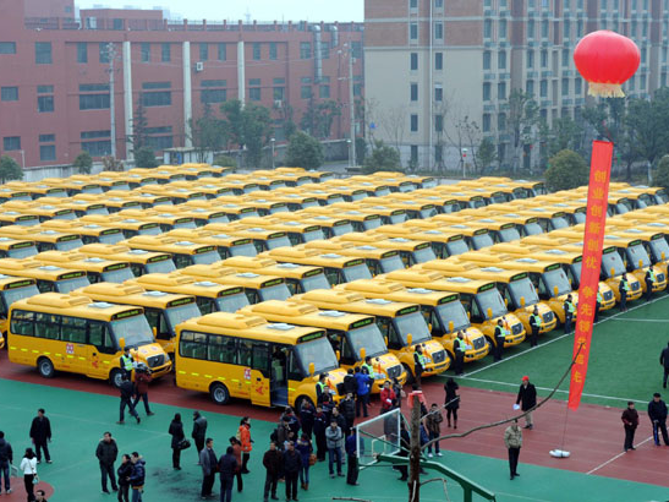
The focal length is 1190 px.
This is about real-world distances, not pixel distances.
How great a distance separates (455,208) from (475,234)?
9.52 meters

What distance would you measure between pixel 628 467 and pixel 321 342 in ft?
25.5

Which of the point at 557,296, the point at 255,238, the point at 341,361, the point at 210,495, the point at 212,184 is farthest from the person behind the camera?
the point at 212,184

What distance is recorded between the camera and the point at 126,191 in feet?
189

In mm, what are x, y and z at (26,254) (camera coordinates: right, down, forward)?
(-10843, 108, 41758)

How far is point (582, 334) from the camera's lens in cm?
2325

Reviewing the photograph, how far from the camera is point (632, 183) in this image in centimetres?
7662

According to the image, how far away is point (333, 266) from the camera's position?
37250mm

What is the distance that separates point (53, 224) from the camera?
45539 millimetres

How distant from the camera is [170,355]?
30922 mm

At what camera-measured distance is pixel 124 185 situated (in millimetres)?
61509

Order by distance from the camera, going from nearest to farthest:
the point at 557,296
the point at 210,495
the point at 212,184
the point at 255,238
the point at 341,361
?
the point at 210,495 < the point at 341,361 < the point at 557,296 < the point at 255,238 < the point at 212,184

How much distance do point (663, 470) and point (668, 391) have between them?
5.97m

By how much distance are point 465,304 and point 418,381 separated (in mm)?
4402

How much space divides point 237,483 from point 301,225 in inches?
899

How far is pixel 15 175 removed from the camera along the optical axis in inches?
2904

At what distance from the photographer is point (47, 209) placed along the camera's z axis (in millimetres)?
50545

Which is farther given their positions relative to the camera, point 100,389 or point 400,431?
point 100,389

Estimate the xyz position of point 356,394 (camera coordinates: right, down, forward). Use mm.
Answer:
(484, 3159, 26061)

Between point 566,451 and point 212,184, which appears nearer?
point 566,451

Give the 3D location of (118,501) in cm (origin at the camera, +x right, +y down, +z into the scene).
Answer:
(-395, 456, 2164)

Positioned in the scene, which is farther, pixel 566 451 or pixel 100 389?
pixel 100 389

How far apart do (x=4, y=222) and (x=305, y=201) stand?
1313 cm
